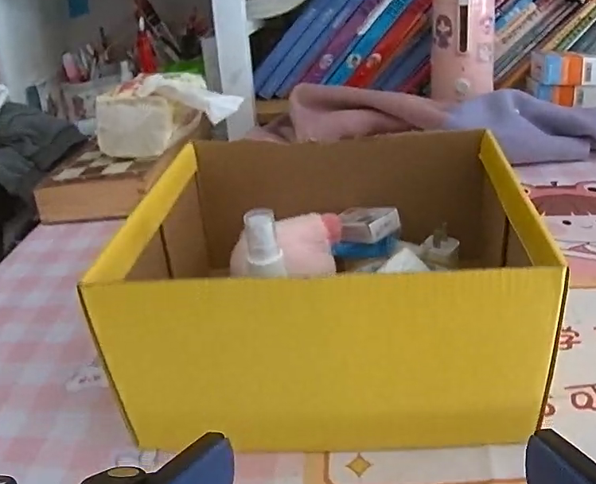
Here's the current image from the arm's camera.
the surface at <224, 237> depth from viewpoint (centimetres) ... 49.6
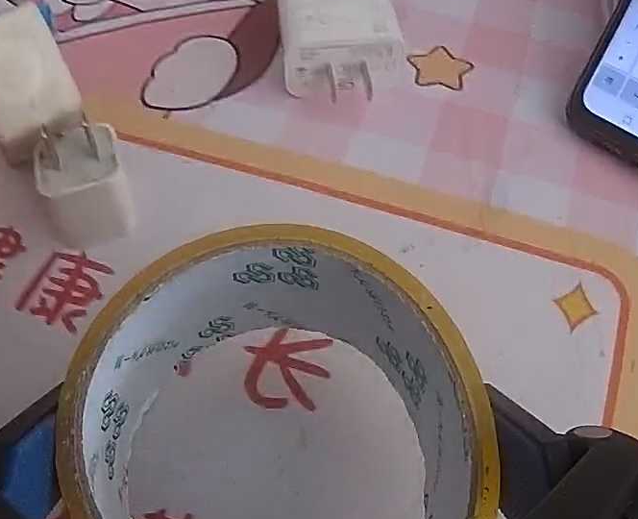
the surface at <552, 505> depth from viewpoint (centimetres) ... 7.6
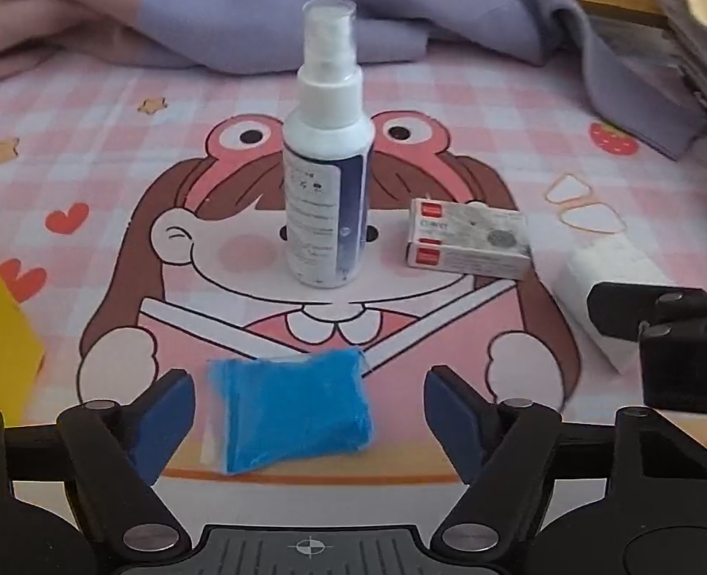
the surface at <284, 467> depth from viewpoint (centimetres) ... 18.0
